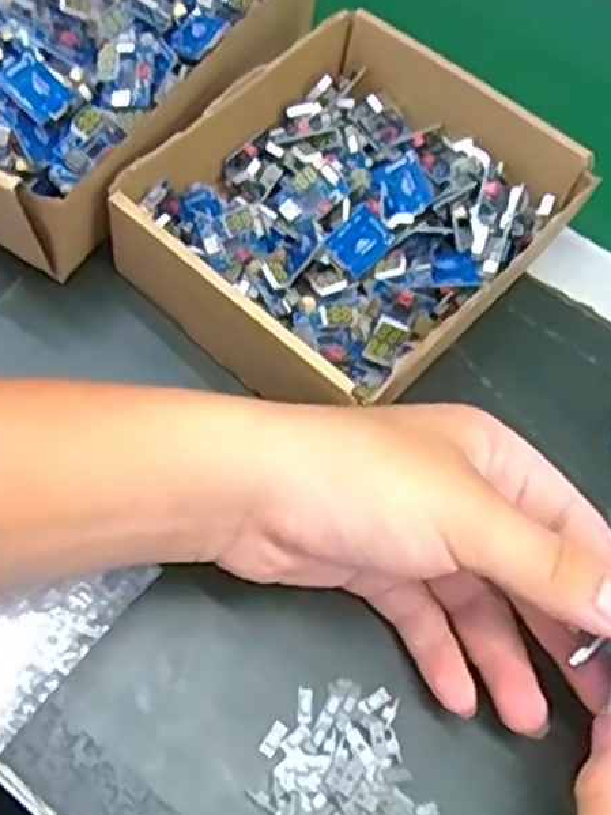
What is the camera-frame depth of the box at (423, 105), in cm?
40.8
